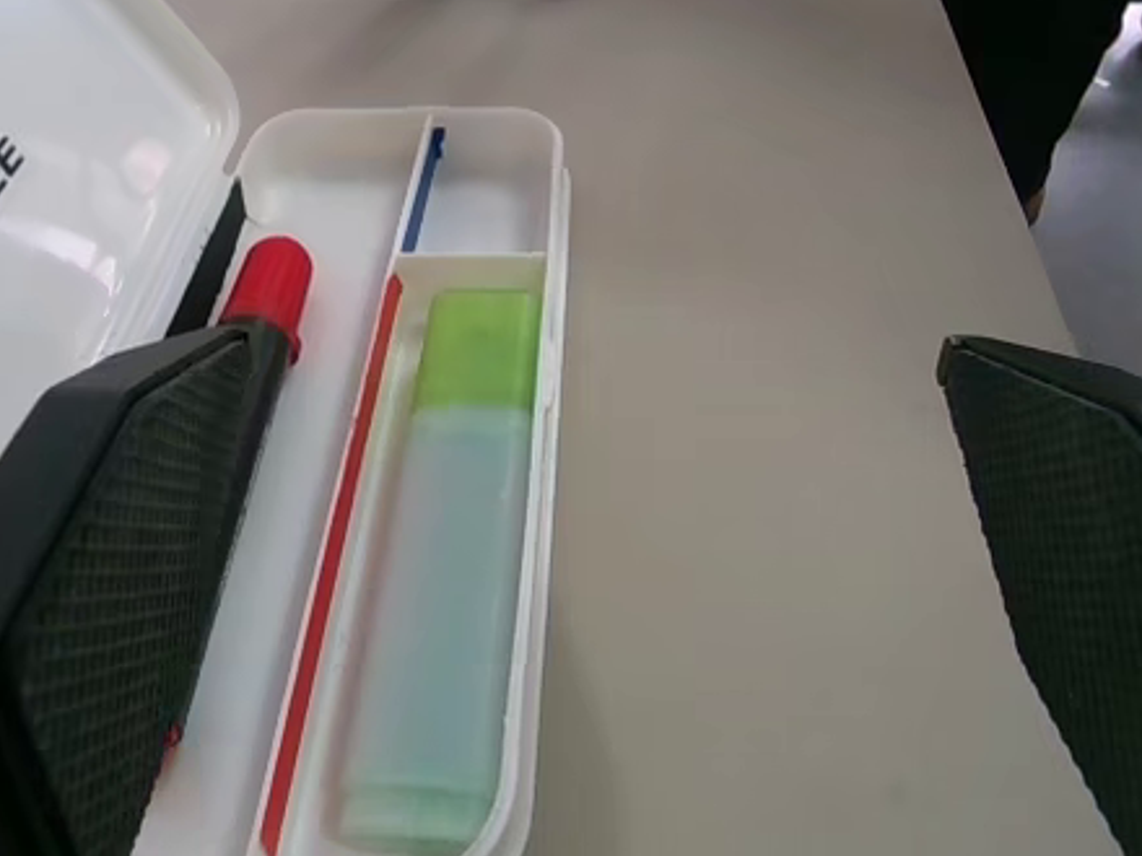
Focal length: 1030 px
(1) The highlighter @ (450, 553) less wide than 5 cm? Write 1 for yes and 0 for no.
Solution: 1
(2) need distance the highlighter @ (450, 553) to the red marker @ (255, 304)
Round it.
Solution: approx. 8 cm
(3) Estimate how far from the lens the highlighter @ (450, 553) is. Round it.
Solution: approx. 20 cm
